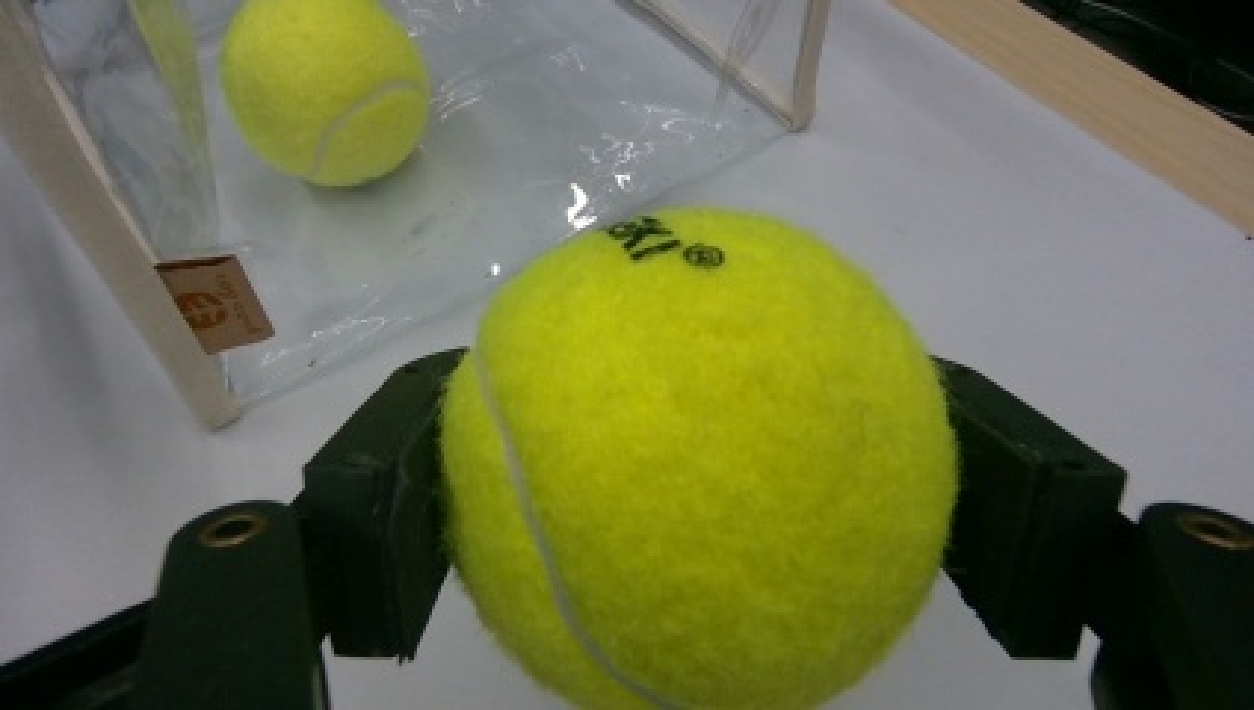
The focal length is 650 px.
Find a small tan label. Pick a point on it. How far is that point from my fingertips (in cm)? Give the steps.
Where the fingertips would meet: pixel (676, 391), depth ≈ 11.2 cm
Small tan label: pixel (214, 306), depth ≈ 16.7 cm
Forward = object depth − fingertip depth = 16.7 − 11.2 = 5.5 cm
Right of the fingertips ≈ -11.6 cm
Down from the fingertips ≈ -1.9 cm
Total distance = √(forward² + right² + down²) = √(5.5² + (-11.6)² + (-1.9)²) = 13.0 cm
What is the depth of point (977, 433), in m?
0.079
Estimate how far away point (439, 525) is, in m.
0.079
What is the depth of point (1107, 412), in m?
0.204
